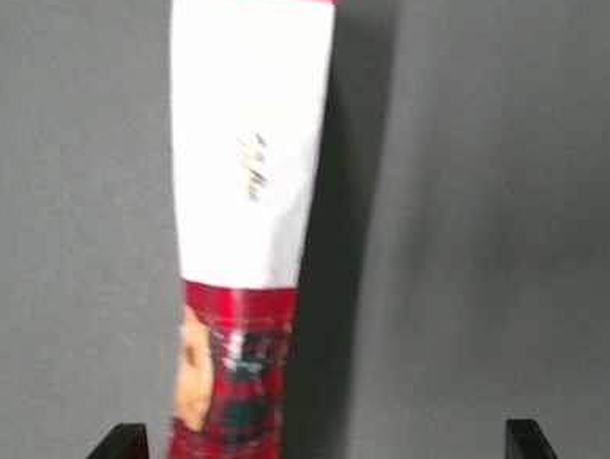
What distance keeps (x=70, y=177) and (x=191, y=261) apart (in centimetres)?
10.1

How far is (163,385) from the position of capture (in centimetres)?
24.9

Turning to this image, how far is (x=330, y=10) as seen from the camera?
6.15 inches

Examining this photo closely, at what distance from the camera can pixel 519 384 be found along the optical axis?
0.812 ft

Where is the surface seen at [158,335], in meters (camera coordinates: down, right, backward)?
(0.041, -0.057, -0.247)

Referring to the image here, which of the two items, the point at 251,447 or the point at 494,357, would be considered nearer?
the point at 251,447

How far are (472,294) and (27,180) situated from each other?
0.584ft

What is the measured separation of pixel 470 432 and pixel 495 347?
3.8 cm

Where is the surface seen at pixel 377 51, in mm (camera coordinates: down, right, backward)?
(-69, 28, -235)

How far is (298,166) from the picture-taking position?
6.18 inches

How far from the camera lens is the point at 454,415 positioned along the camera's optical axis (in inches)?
9.81

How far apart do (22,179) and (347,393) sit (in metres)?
0.150

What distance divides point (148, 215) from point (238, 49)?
10.5 cm

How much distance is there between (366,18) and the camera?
0.234m

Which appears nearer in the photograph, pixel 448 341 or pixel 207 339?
pixel 207 339

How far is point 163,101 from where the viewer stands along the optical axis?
0.782 feet

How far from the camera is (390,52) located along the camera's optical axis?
235 mm

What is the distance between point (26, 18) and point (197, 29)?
0.114 meters

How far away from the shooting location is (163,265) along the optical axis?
24.4cm

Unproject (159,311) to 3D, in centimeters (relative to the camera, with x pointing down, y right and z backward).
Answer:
(3.2, -5.6, -24.6)

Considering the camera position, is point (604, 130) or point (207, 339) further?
point (604, 130)
